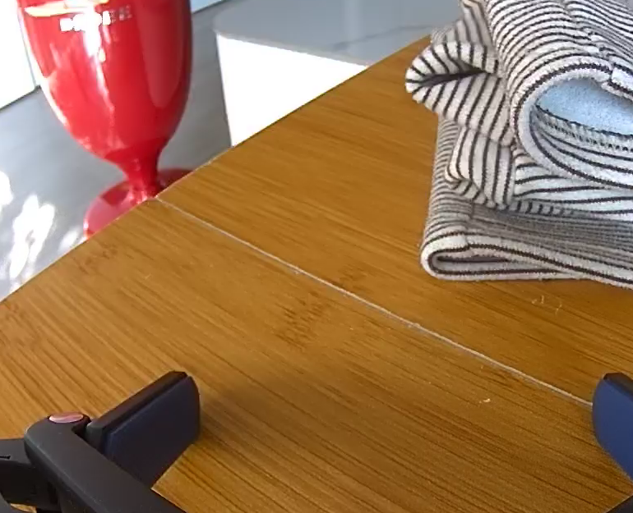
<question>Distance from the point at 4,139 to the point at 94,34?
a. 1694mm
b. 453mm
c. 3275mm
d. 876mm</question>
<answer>d. 876mm</answer>
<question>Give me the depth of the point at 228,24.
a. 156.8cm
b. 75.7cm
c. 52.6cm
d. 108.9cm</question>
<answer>b. 75.7cm</answer>
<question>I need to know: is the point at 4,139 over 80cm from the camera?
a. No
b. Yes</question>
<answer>b. Yes</answer>
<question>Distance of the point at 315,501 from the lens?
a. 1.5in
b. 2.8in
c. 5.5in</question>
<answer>c. 5.5in</answer>
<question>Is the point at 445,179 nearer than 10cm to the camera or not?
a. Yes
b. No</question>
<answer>b. No</answer>
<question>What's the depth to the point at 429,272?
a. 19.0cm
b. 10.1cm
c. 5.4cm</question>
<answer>a. 19.0cm</answer>
